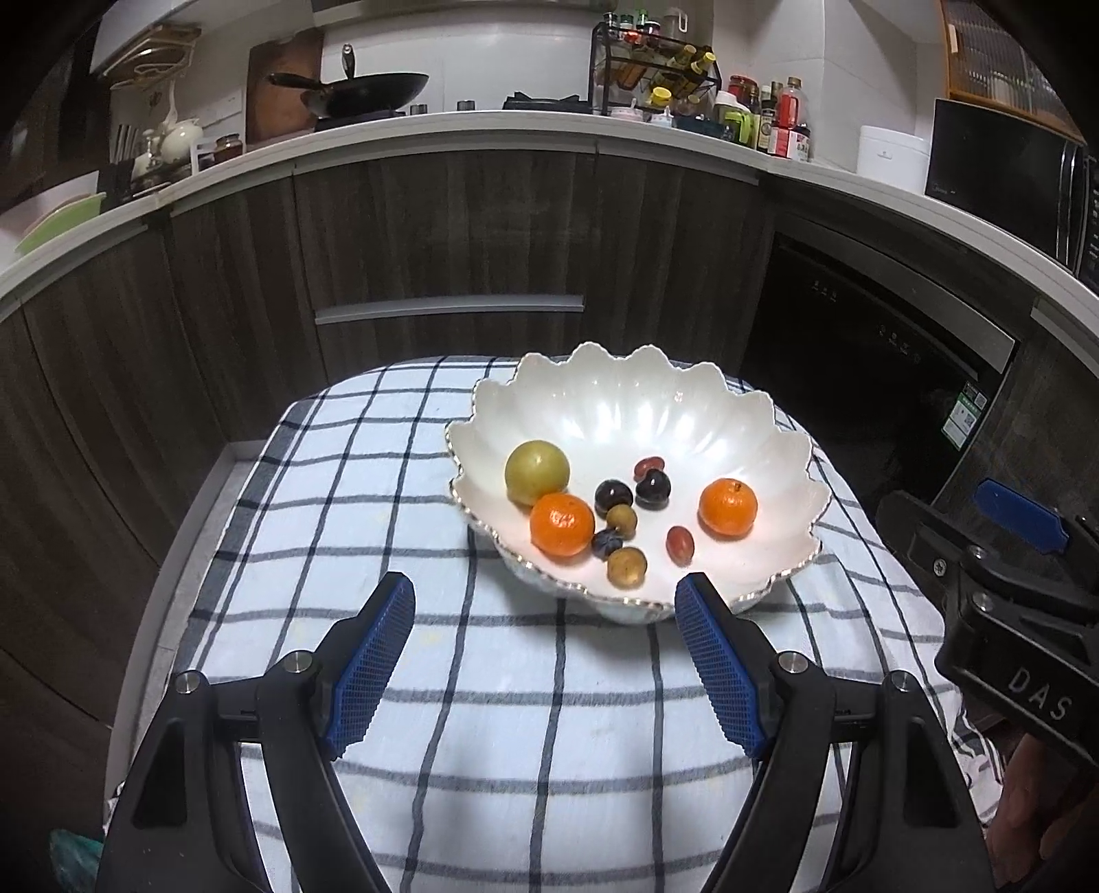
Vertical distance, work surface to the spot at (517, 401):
43 mm
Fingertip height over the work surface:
129 mm
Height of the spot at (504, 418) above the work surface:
38 mm
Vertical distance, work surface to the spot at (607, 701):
0 mm
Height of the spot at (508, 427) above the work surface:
32 mm
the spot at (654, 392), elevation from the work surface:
41 mm
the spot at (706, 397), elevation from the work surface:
52 mm
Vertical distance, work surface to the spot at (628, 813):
0 mm
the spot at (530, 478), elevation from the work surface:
42 mm
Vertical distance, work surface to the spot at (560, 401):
33 mm
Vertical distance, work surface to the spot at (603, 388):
39 mm
